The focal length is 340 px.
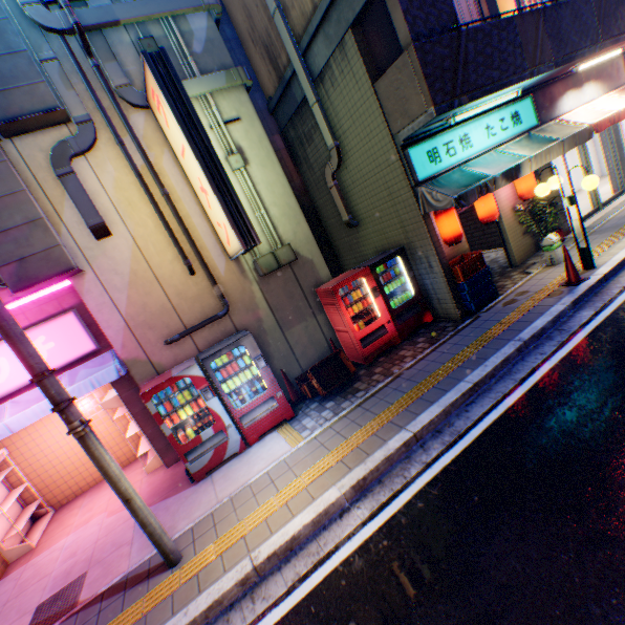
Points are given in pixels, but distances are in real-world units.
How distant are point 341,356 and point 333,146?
518 cm

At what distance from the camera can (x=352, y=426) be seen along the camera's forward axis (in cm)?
588

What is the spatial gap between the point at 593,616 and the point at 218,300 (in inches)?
276

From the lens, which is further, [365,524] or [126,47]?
[126,47]

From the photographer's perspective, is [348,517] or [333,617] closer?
[333,617]

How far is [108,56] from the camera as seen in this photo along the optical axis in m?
6.44

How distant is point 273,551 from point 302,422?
112 inches

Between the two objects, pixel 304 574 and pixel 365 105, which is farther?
pixel 365 105

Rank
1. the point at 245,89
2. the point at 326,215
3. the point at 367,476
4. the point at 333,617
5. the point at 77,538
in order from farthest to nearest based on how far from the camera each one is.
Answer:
the point at 326,215, the point at 245,89, the point at 77,538, the point at 367,476, the point at 333,617

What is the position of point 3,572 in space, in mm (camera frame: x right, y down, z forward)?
(-6134, 5165, 6611)

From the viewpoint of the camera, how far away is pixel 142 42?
22.0ft

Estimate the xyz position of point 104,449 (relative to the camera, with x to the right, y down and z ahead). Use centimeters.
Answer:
(-271, 179, 436)

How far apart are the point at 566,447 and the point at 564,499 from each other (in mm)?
748

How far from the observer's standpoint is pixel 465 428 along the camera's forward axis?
4885 millimetres

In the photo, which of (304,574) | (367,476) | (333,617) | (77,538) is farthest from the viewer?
(77,538)

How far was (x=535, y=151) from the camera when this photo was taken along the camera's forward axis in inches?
314

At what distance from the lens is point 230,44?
10.0 metres

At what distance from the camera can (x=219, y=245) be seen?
24.5 ft

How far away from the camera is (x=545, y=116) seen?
897 centimetres

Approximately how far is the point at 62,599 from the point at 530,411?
24.7ft

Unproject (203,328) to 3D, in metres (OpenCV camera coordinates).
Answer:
(-2.37, 0.37, 7.35)

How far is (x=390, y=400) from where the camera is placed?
611 centimetres

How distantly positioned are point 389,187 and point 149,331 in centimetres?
619
